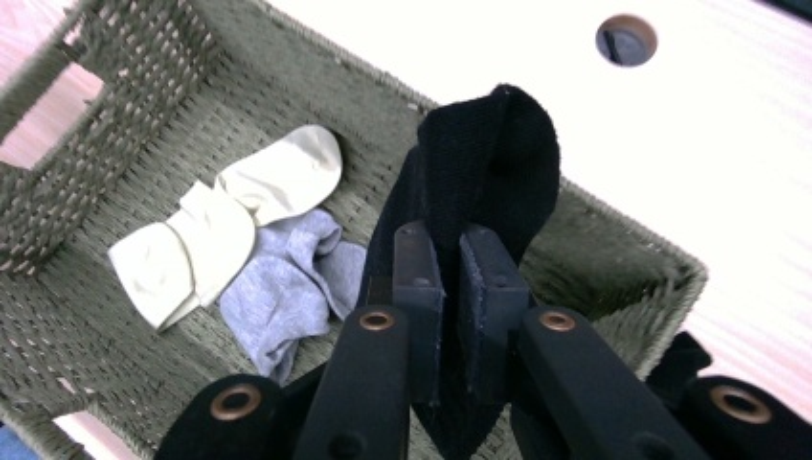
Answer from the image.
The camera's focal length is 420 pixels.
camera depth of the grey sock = 287 millimeters
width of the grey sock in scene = 72 millimeters
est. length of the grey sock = 106 millimeters
